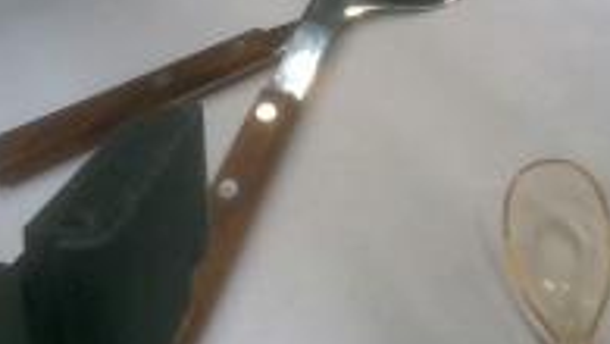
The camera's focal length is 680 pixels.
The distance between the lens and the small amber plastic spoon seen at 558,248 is 7 inches.
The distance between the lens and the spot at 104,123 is 9 inches.
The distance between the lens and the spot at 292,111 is 8 inches.
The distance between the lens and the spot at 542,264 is 7 inches.
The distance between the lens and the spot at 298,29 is 9 inches.
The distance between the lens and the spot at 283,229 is 8 inches.
